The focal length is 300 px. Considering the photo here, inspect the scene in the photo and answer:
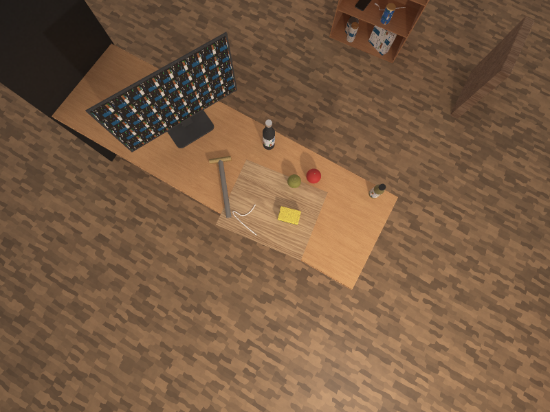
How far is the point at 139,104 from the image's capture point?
4.008ft

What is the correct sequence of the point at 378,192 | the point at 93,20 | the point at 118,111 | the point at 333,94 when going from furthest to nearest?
the point at 333,94
the point at 93,20
the point at 378,192
the point at 118,111

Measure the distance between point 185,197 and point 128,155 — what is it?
645 mm

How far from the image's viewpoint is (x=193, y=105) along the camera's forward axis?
1.437 metres

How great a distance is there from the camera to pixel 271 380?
189.0cm

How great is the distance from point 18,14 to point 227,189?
3.582 feet

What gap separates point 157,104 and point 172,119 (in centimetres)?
14.4

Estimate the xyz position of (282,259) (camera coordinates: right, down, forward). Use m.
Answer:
(0.054, 0.363, 2.056)

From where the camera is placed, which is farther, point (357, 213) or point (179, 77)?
point (357, 213)

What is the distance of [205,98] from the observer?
1.447 m

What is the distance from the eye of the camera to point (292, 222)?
1442mm

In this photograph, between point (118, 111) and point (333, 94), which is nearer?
point (118, 111)

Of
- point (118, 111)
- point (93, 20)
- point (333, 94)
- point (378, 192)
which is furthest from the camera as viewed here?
point (333, 94)

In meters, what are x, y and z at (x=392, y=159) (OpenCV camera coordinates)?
(0.871, -0.343, 2.231)

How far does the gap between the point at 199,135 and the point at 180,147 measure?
117mm

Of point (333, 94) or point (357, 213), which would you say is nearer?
point (357, 213)

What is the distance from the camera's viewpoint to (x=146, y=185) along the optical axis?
7.068ft

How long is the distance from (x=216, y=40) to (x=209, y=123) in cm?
46.1

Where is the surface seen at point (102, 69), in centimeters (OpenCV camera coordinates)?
(-93.7, -74.2, 164.2)

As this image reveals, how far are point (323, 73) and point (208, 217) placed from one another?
1.437 metres

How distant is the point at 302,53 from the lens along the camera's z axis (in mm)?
2418

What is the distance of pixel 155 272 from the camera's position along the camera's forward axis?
2022mm

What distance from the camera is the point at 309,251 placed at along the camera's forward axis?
144.5 centimetres
